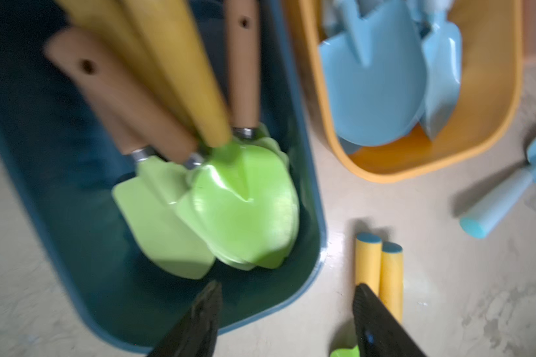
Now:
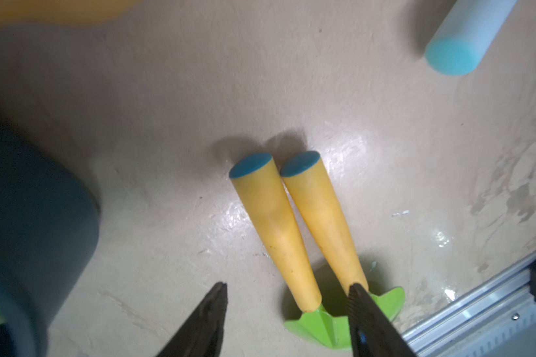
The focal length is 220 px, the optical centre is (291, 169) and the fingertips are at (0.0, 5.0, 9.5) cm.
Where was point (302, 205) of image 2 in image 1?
[386, 270]
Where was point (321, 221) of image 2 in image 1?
[393, 283]
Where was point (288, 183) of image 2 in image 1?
[383, 255]
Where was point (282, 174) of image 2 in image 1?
[382, 250]
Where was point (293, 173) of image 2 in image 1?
[387, 251]
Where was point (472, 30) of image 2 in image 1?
[484, 220]
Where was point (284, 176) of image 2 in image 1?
[383, 251]
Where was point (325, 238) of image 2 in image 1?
[390, 295]
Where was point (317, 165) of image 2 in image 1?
[400, 253]
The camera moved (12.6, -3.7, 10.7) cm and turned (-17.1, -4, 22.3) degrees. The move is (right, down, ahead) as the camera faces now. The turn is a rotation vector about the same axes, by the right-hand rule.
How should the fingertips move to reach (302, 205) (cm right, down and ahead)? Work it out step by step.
In image 1: (386, 270)
Lens distortion: small
Without the rotation = (386, 270) rotated by (17.1, 4, -22.3) degrees = (416, 158)
Shift in x = 416 - 302 = 114 px
Pixels from centre = 416 - 291 = 125 px
Depth = (focal length * move right - pixels from centre * move ahead) / shift = (220 * 12.6 - 125 * 10.7) / 114 = (2772 - 1337.5) / 114 = 1434.5 / 114 = 12.6 cm
Right of the camera: about 0.7 cm
Down from the camera: about 1.9 cm
From the fingertips = (right, down, depth) - fingertips = (0.7, 1.9, 12.6) - (0.0, 5.0, 9.5) = (0.7, -3.1, 3.1) cm
Between the fingers? no
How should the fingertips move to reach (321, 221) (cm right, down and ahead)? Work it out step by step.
In image 1: (393, 283)
Lens distortion: small
Without the rotation = (393, 283) rotated by (17.1, 4, -22.3) degrees = (426, 167)
Shift in x = 426 - 321 = 105 px
Pixels from centre = 426 - 291 = 135 px
Depth = (focal length * move right - pixels from centre * move ahead) / shift = (220 * 12.6 - 135 * 10.7) / 105 = (2772 - 1444.5) / 105 = 1327.5 / 105 = 12.6 cm
Right of the camera: about 1.8 cm
Down from the camera: about 2.8 cm
From the fingertips = (right, down, depth) - fingertips = (1.8, 2.8, 12.6) - (0.0, 5.0, 9.5) = (1.8, -2.2, 3.1) cm
Between the fingers? no
